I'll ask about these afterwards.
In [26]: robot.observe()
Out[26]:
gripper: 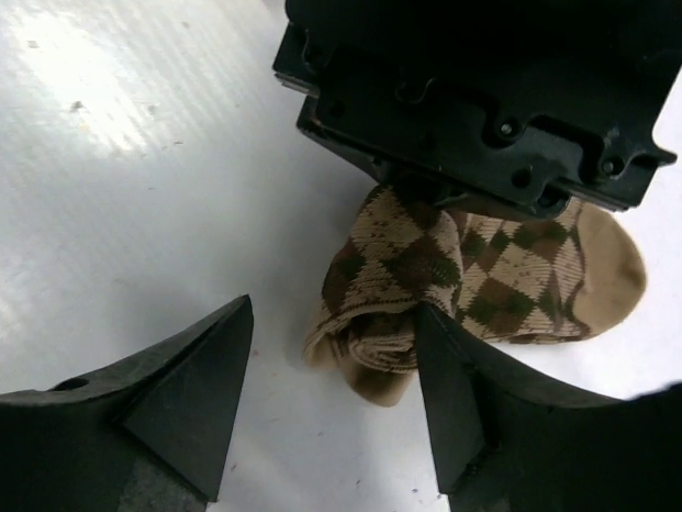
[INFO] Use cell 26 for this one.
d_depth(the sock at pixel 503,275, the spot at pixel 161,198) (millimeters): 48
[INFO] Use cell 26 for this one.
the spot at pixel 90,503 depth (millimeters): 63
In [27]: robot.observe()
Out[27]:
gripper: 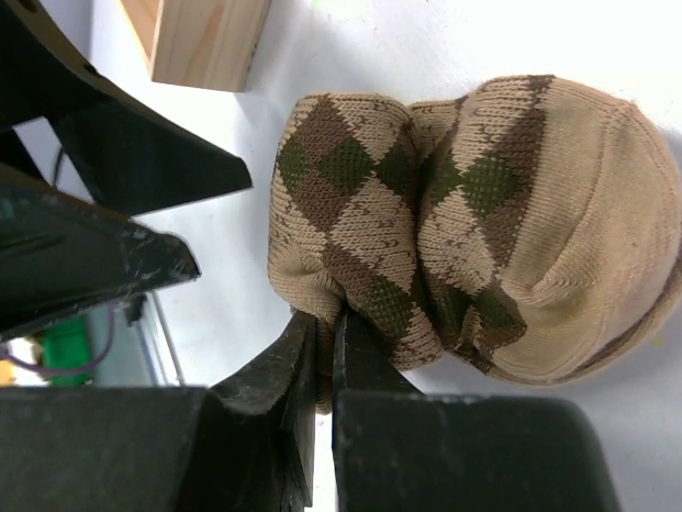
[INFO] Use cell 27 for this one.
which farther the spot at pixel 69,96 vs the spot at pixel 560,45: spot at pixel 69,96
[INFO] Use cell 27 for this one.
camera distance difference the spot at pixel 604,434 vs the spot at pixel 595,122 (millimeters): 24
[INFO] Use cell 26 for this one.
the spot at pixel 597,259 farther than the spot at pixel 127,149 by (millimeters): 79
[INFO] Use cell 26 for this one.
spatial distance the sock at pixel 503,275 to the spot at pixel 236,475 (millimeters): 146
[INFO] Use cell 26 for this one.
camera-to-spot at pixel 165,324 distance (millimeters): 156
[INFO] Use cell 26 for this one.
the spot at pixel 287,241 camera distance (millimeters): 177
